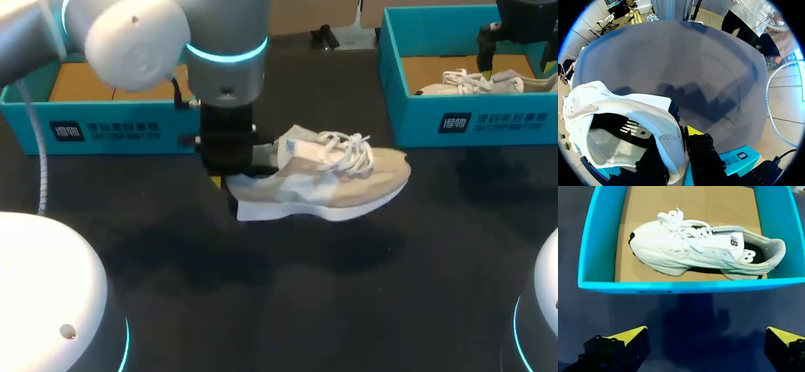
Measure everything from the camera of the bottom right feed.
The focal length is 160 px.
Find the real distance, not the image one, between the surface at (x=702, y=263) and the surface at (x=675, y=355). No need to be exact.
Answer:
approx. 21 centimeters
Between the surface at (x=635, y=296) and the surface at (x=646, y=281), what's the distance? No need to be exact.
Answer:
approx. 4 centimeters
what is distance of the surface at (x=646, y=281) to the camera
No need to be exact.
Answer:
approx. 34 centimeters
